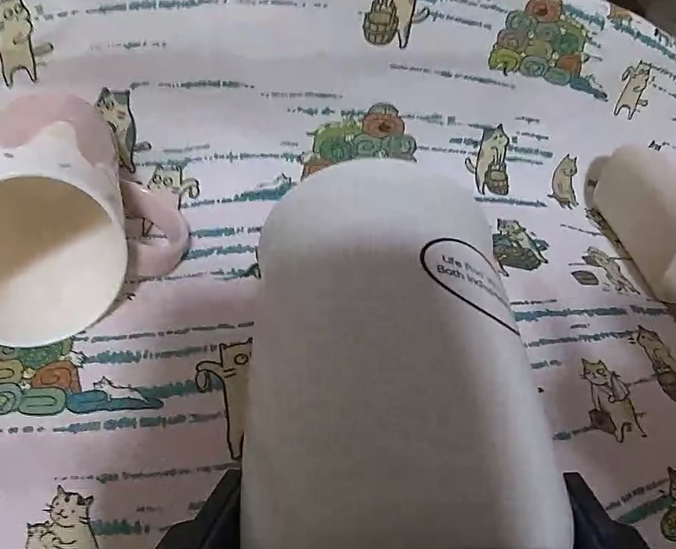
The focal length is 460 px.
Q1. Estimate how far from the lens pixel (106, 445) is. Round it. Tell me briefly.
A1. Around 0.14 m.

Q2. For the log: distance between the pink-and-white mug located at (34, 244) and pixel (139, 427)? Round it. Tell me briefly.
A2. roughly 0.11 m

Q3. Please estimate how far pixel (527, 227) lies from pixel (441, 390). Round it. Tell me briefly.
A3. I'd say 0.22 m.

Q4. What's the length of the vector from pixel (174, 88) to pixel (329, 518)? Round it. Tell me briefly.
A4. Looks like 0.22 m.

